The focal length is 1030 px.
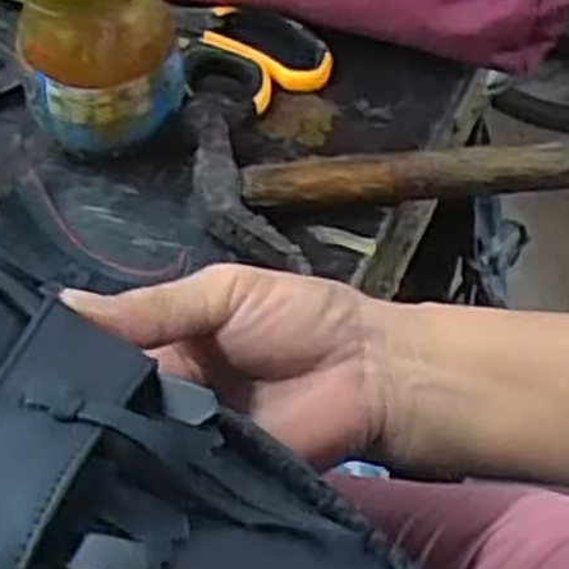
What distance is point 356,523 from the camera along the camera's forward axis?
27.8 cm

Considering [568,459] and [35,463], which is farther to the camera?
[568,459]

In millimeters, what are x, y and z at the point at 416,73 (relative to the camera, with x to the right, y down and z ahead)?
(67, -107, 528)

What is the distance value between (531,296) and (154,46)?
1.019 m

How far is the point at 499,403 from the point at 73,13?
238mm

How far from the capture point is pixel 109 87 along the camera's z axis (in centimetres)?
45.1

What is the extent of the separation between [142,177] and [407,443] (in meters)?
0.201

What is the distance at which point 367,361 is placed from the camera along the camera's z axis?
1.150ft

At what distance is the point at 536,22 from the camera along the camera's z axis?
0.508 m

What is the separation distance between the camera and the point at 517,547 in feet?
1.621

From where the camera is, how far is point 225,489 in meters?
0.260

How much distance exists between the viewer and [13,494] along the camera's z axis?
0.734ft

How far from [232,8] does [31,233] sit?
175 millimetres

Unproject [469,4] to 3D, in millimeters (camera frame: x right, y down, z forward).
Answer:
(90, -135, 505)

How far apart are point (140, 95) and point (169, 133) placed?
0.032 metres

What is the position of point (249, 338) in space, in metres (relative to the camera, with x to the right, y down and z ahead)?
(-0.011, 0.018, 0.337)

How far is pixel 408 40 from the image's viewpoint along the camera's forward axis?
0.516m

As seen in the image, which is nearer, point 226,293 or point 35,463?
point 35,463

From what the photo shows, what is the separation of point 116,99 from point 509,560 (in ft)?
0.932

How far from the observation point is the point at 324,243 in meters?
0.456
